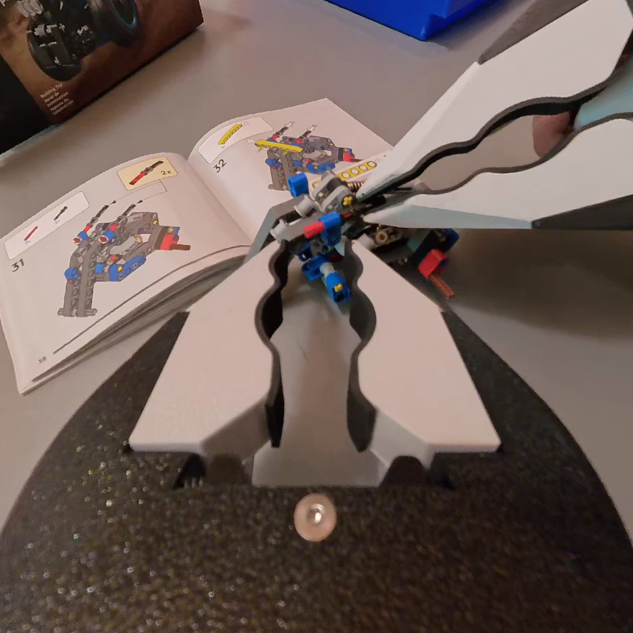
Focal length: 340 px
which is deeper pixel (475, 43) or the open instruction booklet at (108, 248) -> The more distant is pixel (475, 43).
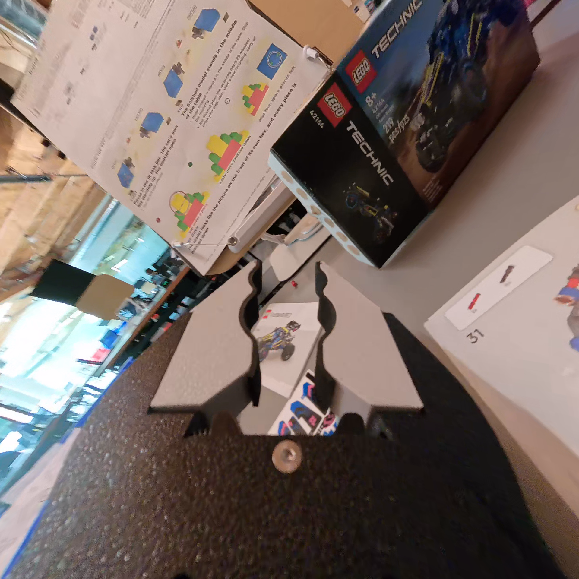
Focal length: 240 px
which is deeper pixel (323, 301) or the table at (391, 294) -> The more distant is the table at (391, 294).
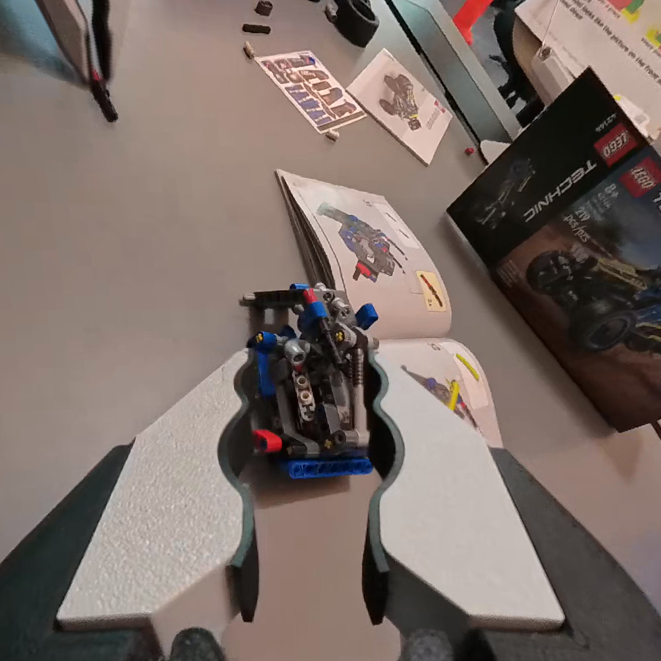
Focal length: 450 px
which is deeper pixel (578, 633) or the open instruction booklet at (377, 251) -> The more distant is the open instruction booklet at (377, 251).
